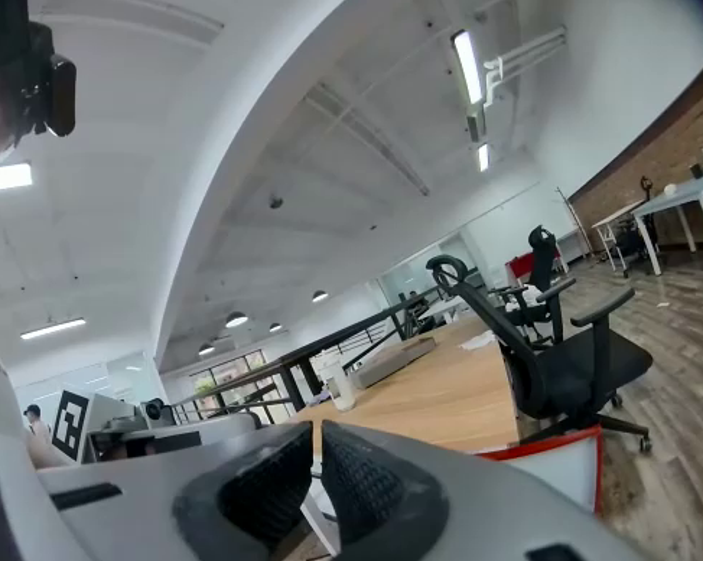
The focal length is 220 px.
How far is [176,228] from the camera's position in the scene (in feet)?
5.547

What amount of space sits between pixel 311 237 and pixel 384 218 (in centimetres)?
245.2

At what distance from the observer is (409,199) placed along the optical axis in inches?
240.29

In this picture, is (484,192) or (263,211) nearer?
(263,211)

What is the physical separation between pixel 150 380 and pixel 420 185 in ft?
26.007

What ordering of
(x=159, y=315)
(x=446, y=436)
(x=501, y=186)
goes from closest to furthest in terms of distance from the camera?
(x=446, y=436) → (x=159, y=315) → (x=501, y=186)

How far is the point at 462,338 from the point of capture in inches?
36.36

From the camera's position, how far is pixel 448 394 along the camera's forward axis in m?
0.489

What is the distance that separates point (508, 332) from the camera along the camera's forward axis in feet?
2.364

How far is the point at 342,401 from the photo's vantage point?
65.1cm

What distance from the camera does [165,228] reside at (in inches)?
77.36

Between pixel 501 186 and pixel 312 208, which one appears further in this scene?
pixel 501 186

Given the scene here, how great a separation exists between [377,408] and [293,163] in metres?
3.509

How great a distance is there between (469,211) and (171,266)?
6.515 m

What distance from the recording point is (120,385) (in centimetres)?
285.4

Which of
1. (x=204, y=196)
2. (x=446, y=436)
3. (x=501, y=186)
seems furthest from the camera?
(x=501, y=186)

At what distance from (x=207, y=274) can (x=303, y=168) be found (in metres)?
3.021

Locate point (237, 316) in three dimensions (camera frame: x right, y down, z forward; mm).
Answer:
(-2536, 760, 4404)

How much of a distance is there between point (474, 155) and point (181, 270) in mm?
6462

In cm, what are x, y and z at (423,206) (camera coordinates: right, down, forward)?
(209.7, -214.6, 628.9)

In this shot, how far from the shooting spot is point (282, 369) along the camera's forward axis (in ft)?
3.421

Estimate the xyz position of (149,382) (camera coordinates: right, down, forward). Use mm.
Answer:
(-4368, 2101, 3191)

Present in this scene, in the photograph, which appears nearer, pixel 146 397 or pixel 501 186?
pixel 146 397
